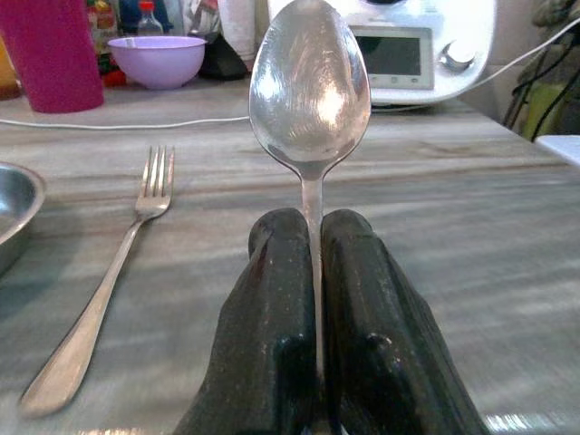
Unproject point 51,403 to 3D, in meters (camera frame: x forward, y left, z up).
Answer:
(0.123, 0.081, -0.065)

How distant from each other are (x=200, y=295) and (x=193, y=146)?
20.1 centimetres

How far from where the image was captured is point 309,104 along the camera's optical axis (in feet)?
0.402

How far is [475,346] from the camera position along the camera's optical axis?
14.6 centimetres

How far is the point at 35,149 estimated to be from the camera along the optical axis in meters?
0.326

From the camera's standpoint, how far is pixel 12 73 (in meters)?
0.487

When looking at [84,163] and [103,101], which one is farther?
[103,101]

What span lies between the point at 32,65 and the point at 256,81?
16.28 inches

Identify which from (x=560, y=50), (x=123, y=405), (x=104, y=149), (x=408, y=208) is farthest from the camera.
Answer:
(x=560, y=50)

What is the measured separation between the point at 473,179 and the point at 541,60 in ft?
1.769

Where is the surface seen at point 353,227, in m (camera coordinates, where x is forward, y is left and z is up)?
(0.083, -0.015, -0.004)

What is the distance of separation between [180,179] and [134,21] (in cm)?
46.1

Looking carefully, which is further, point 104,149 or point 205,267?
point 104,149

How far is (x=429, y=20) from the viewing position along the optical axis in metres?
0.453

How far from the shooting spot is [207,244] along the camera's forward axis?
20.5cm

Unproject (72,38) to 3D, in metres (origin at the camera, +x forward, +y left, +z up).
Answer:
(0.414, 0.246, 0.196)

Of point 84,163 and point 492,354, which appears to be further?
point 84,163

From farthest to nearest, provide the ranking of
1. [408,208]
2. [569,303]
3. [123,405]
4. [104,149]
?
1. [104,149]
2. [408,208]
3. [569,303]
4. [123,405]

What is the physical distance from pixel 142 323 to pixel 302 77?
0.119 metres

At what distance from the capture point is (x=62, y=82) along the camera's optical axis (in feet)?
1.403

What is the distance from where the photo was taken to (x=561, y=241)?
0.692 feet

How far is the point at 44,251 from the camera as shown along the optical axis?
0.641 ft

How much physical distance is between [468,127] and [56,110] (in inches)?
18.93
